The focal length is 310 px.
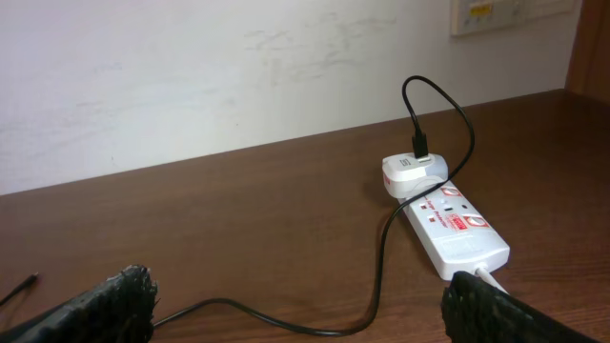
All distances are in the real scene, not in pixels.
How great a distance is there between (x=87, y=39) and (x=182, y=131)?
8.41 inches

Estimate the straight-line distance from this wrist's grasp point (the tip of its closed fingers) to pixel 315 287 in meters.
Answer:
0.223

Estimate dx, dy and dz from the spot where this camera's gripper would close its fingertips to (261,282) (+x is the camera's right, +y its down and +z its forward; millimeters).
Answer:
(-42, 81, 224)

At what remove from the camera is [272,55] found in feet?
1.809

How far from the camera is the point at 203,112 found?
591mm

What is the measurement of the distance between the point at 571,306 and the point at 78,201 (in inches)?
27.39

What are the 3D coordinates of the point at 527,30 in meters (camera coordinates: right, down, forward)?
(0.411, -0.256, 0.559)

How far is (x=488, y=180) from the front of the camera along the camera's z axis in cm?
39.9

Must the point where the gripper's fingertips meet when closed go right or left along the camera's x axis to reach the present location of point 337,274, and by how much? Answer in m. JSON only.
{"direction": "right", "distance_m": 0.036}

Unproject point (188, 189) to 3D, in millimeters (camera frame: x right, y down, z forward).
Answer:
(-194, 32, 526)

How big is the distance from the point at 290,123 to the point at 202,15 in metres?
0.240

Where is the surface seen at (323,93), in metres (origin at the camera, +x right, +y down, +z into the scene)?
(0.040, -0.146, 0.589)

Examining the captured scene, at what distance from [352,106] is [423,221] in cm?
33.9

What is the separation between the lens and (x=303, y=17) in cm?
52.6

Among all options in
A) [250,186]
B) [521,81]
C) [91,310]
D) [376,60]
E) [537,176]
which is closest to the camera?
[91,310]

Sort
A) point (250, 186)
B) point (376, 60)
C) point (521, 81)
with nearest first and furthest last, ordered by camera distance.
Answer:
point (250, 186) → point (376, 60) → point (521, 81)

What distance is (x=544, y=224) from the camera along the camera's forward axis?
0.318 meters

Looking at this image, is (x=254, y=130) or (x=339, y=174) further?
(x=254, y=130)

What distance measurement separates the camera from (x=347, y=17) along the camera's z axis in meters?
0.530

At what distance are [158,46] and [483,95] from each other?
0.619 meters

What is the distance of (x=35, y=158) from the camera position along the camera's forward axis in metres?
0.612

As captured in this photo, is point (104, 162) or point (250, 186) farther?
point (104, 162)

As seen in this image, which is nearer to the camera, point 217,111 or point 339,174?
point 339,174

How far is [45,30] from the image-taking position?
20.00 inches

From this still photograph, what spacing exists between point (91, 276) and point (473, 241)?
42.9 cm

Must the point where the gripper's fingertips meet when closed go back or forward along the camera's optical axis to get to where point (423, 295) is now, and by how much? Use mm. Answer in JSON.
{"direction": "forward", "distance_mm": 178}

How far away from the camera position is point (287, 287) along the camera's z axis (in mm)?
309
